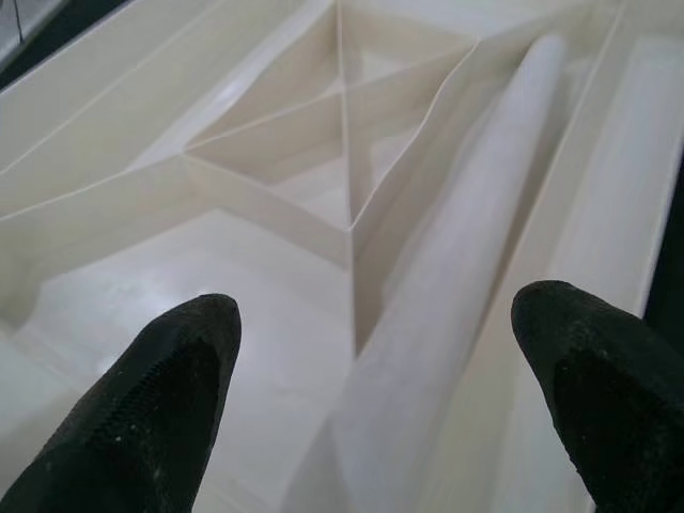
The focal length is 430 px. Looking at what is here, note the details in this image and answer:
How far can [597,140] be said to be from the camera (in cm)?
19.5

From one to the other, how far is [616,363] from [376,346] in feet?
0.24

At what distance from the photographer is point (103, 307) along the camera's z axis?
6.58 inches

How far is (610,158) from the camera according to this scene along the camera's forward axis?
7.46 inches

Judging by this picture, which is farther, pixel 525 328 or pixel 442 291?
pixel 442 291

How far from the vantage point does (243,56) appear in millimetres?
241

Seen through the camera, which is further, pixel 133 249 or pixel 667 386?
pixel 133 249

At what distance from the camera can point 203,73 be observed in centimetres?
23.4

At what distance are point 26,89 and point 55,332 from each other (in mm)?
116

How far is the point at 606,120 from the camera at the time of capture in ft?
0.66

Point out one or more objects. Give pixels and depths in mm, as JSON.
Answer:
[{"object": "loose leg", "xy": [461, 289], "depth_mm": 139}]

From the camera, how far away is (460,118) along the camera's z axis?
209 mm

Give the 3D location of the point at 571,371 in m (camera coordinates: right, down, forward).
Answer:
(0.039, 0.021, 0.075)

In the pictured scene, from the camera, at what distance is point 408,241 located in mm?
175

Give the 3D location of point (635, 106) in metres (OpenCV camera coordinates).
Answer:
(0.137, -0.069, 0.206)

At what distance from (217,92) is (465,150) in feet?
0.43

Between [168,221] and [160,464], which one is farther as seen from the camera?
[168,221]

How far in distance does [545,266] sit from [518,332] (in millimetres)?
77
